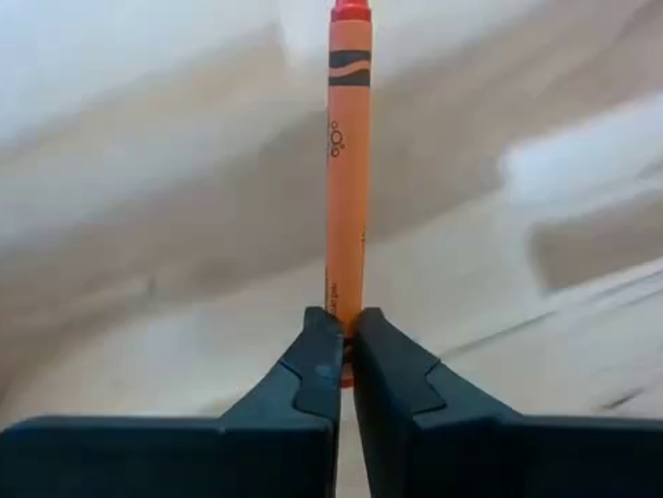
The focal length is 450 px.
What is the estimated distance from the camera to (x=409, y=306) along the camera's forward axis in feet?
0.44

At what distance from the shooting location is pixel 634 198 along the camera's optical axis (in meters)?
0.13

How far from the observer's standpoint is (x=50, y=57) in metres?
0.13

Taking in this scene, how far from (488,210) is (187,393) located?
0.351 feet

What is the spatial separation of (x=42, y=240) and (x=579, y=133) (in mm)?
163

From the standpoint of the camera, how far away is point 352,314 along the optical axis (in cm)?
9.9

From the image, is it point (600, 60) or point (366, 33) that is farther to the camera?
point (600, 60)

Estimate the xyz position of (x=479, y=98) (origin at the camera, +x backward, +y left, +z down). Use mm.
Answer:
(-128, -41, -42)

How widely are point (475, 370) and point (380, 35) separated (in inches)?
3.97

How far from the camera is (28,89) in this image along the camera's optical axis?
5.20 inches

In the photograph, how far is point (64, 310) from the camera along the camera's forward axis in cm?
13.8

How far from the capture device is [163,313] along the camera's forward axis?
13.7cm

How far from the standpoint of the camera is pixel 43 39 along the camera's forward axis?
0.428 ft

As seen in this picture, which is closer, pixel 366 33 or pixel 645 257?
pixel 366 33

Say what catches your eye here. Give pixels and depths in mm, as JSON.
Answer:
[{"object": "orange crayon", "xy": [346, 165], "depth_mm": 92}]

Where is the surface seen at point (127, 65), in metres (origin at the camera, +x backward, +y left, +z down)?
(-0.130, 0.061, -0.055)

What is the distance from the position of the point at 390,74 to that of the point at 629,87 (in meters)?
0.07

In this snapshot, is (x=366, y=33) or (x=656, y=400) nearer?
(x=366, y=33)
